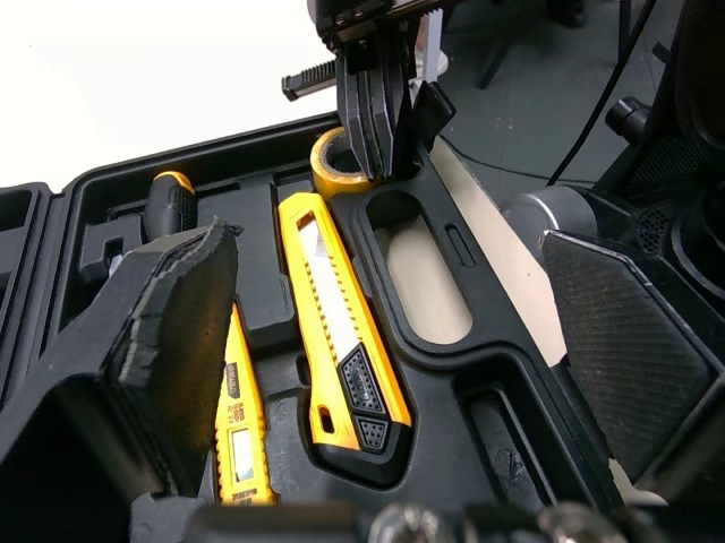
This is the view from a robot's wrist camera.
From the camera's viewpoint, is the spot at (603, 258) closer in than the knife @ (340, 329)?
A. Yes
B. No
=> A
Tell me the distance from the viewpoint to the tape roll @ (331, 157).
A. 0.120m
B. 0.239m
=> B
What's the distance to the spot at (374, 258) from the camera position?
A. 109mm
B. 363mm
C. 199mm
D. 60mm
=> C
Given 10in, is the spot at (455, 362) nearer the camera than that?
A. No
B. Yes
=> B
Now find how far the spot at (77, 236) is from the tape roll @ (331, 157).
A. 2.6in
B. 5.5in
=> B
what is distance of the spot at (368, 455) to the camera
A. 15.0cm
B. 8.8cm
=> A
